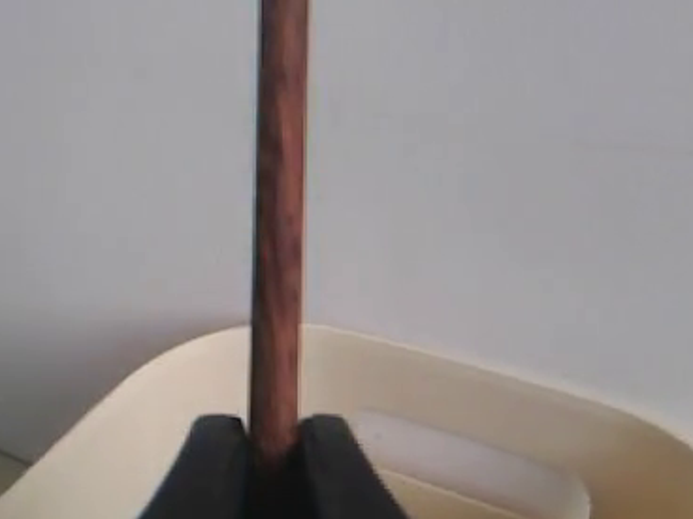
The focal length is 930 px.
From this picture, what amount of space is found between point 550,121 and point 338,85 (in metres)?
0.054

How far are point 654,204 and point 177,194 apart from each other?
0.458 ft

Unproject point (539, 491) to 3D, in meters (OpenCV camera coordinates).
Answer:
(0.055, 0.066, 0.275)

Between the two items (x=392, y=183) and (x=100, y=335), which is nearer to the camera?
(x=392, y=183)

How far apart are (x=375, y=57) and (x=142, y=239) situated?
0.382 feet

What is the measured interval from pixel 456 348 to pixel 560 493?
0.050 m

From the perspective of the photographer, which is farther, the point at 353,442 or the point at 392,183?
the point at 392,183

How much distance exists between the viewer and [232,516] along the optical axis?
0.297ft

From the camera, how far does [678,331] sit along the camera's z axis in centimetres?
22.9

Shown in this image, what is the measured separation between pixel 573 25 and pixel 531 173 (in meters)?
0.038

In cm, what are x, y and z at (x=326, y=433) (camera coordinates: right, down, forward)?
(-0.2, 2.0, 11.0)

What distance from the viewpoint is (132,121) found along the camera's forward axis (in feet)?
0.905

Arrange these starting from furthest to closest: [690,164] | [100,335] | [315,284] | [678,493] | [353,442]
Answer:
[100,335] → [315,284] → [678,493] → [690,164] → [353,442]

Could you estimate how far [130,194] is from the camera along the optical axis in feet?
0.967

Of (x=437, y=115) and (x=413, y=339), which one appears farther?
(x=413, y=339)

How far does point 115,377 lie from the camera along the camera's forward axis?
1.169ft

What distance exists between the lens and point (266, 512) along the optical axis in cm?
10.3

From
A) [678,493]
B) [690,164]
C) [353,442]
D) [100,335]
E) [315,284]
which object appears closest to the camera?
[353,442]

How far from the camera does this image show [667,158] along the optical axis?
0.207m

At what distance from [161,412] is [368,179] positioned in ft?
0.311

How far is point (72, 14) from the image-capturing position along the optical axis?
26.4 cm

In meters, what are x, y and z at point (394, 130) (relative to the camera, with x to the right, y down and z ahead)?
(0.012, -0.033, 0.235)

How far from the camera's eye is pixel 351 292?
0.272m
